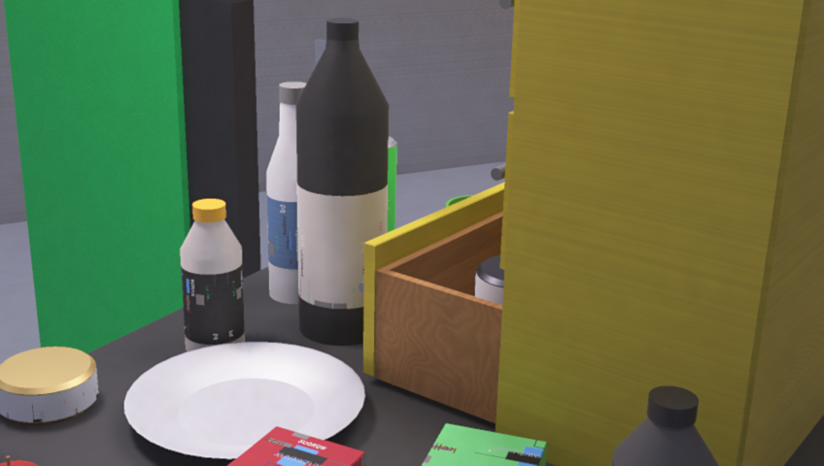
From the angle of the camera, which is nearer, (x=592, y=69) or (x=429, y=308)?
(x=592, y=69)

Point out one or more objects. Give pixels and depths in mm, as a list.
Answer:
- bottle (339, 185): 1006 mm
- plate (242, 397): 954 mm

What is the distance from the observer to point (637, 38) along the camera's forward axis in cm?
73.0

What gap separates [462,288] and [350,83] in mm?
230

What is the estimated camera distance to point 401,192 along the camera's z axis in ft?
14.95

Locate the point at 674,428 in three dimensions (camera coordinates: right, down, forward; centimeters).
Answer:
(16.0, 11.9, 65.7)

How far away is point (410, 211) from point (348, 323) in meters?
3.29

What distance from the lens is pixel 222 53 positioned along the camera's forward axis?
2.05 metres

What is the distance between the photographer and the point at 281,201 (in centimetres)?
111.7

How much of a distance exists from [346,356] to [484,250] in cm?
17.3

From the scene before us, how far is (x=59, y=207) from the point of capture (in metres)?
2.42

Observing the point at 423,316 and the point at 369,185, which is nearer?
the point at 423,316

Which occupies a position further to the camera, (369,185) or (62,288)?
(62,288)

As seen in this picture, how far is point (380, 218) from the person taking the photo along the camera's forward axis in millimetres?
1040

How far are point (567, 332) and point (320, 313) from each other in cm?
30.9

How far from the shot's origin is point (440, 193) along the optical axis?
4.56 m

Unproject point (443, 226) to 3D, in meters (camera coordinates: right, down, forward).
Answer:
(0.030, -0.006, 1.023)

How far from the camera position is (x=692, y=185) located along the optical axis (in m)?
0.73
